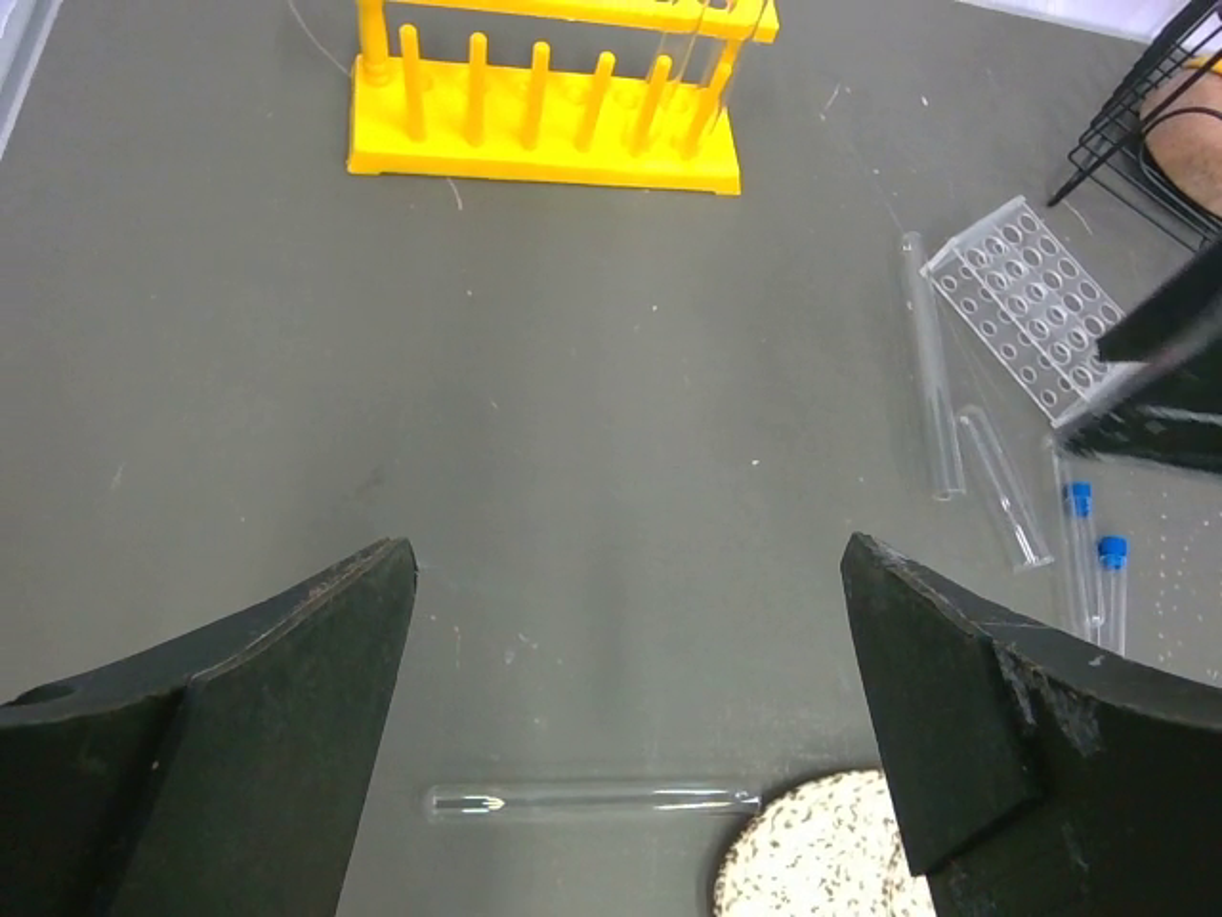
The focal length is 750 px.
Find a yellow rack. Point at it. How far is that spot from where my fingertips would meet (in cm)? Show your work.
Where the fingertips would meet: at (625, 556), depth ≈ 14.9 cm
Yellow rack: at (472, 119), depth ≈ 41.1 cm
Forward = object depth − fingertip depth = 41.1 − 14.9 = 26.2 cm
Right of the fingertips ≈ -8.3 cm
Down from the fingertips ≈ -20.8 cm
Total distance = √(forward² + right² + down²) = √(26.2² + (-8.3)² + (-20.8)²) = 34.5 cm
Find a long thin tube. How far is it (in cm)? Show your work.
Location: (604, 797)
Edge pixels: (424, 805), (758, 796)
Apparent size = √((758 − 424)² + (805 − 796)²) = 334 px
True size ≈ 15.1 cm
Depth = focal length × true size / apparent size = 750 × 15.1 / 334 = 33.9 cm
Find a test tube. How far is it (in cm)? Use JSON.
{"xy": [923, 310], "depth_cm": 47.2}
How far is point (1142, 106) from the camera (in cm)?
56.0
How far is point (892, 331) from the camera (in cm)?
46.1
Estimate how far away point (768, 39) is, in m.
0.41
